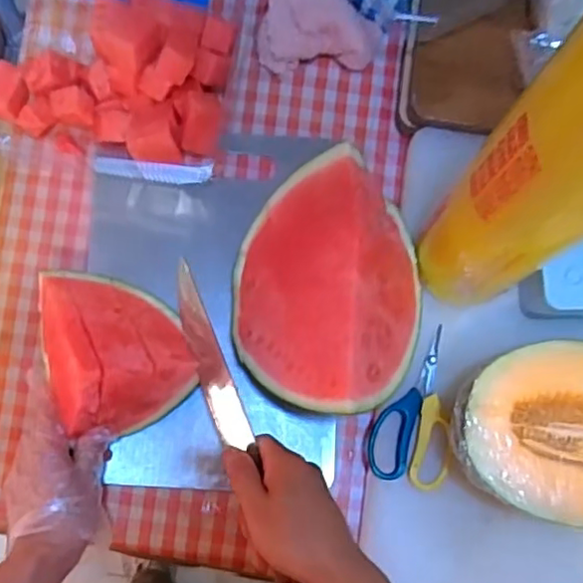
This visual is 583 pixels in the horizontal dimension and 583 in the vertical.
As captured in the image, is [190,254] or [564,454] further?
[190,254]

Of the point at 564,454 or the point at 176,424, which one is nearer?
the point at 564,454

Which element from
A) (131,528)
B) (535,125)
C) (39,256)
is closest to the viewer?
(535,125)

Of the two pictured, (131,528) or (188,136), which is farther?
(188,136)

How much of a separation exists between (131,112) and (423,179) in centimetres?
27.9

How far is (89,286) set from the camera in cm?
53.6

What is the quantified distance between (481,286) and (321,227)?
13.5 centimetres

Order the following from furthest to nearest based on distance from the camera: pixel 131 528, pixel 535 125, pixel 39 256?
pixel 39 256, pixel 131 528, pixel 535 125

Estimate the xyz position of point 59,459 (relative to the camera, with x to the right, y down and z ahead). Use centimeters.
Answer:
(-18.7, 13.6, 47.4)

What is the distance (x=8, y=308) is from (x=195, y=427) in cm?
20.7

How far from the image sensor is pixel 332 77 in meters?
0.67

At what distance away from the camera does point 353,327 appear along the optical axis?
0.48 metres

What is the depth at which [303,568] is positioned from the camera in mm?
400

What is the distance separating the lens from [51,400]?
516 millimetres

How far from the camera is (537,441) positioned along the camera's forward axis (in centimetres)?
49.3

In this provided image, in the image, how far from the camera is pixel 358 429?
573 millimetres

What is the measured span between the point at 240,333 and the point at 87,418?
0.14 meters

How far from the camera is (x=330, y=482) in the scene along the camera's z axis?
0.56 m

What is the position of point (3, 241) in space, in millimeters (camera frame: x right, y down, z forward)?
(-275, -43, 590)

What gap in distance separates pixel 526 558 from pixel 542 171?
35.0 cm

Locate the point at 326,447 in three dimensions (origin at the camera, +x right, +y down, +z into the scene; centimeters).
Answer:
(3.0, 14.5, 56.3)

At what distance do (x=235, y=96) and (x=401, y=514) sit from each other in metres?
0.42

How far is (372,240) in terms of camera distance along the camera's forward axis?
19.84 inches
